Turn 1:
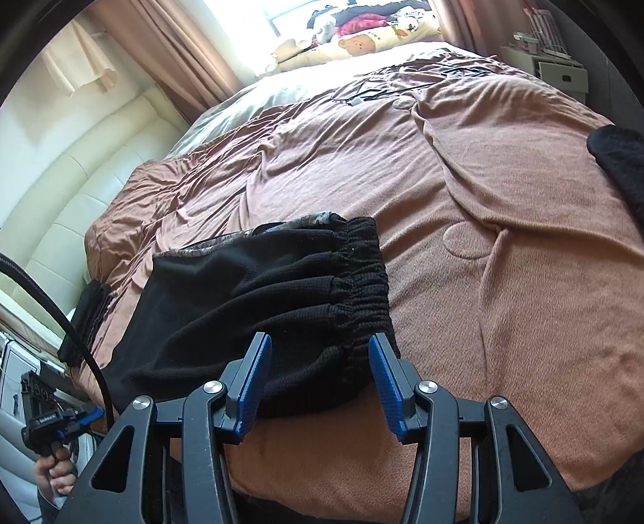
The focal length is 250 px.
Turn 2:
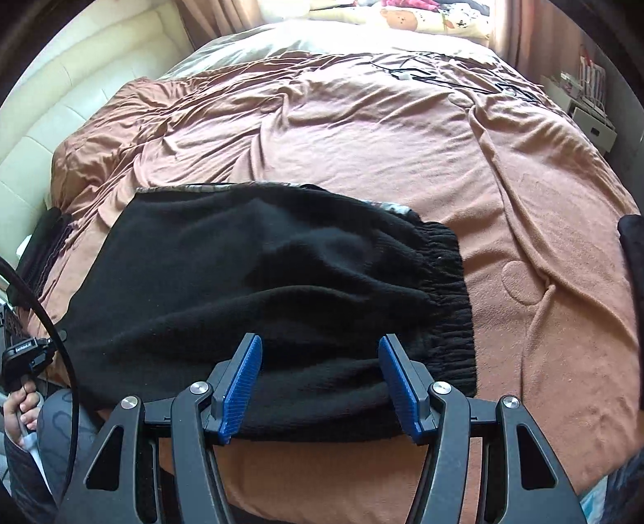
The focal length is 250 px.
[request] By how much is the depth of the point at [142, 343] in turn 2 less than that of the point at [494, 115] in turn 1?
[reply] 10.7 cm.
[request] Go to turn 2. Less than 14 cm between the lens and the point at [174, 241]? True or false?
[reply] False.
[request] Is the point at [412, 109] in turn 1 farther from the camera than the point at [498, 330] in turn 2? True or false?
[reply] True.
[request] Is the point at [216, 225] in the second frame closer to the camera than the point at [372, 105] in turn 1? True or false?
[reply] True.
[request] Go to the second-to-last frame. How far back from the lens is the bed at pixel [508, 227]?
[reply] 18.8 cm.
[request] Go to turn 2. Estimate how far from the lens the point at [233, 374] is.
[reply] 8.3 cm.
